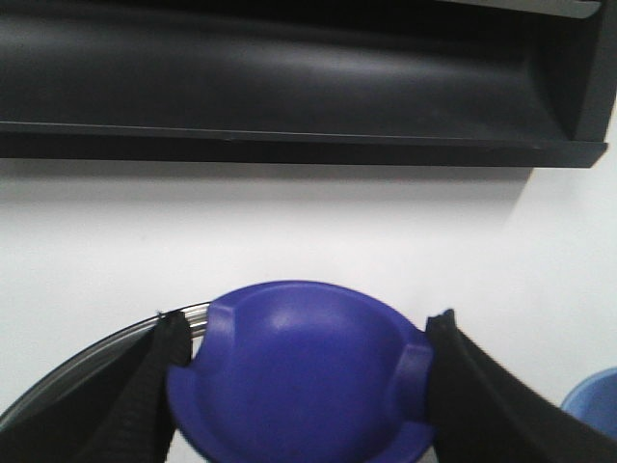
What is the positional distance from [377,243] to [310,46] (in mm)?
188

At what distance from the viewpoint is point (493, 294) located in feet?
1.649

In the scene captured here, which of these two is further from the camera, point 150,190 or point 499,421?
point 150,190

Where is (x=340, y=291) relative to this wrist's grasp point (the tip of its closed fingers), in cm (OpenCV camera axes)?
(0.9, -1.2, 1.2)

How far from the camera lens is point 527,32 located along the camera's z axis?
42.5 centimetres

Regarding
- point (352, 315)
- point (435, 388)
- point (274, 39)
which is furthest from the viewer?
point (274, 39)

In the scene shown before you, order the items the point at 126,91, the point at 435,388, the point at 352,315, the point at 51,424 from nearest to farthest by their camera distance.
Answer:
the point at 51,424, the point at 435,388, the point at 352,315, the point at 126,91

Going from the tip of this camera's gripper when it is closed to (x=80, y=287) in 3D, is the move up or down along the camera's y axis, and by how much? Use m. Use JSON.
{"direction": "down", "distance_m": 0.027}

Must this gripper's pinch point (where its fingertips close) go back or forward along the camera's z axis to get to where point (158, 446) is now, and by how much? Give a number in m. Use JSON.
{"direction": "back", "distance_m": 0.025}

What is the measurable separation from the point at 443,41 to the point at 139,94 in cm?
25.2

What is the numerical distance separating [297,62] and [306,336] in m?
0.287

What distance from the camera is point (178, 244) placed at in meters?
0.395

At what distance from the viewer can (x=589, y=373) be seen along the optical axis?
0.569 m

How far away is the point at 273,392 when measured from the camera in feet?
0.360

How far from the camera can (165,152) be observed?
1.060 feet

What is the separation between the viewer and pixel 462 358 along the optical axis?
9.3cm

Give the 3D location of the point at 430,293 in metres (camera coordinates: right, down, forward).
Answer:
(0.122, 0.082, 0.481)

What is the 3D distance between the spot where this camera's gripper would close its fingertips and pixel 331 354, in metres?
0.007

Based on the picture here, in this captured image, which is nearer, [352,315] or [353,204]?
[352,315]

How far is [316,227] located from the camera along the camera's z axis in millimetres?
429

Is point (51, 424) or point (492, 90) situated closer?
point (51, 424)

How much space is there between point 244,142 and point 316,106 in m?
0.069

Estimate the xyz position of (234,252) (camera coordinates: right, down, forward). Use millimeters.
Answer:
(-64, 35, 411)

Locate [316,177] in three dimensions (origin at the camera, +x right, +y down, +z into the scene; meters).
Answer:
(0.007, -0.031, 0.421)

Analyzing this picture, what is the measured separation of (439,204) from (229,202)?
0.203 meters

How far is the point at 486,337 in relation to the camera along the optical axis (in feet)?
1.683

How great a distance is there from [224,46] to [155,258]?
0.177 meters
